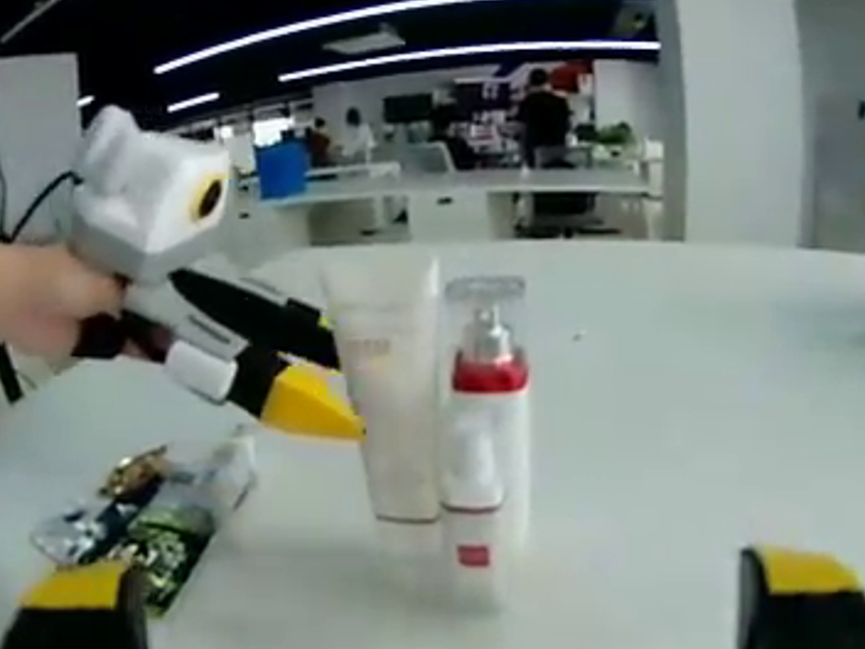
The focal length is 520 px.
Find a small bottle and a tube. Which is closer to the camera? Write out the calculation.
Small bottle: at (470, 490), depth ≈ 21.8 cm
Tube: at (382, 293), depth ≈ 24.3 cm
Depths: 21.8 < 24.3
Answer: small bottle
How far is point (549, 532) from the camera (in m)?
0.306
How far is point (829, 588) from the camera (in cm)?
6.8
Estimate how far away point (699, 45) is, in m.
2.039
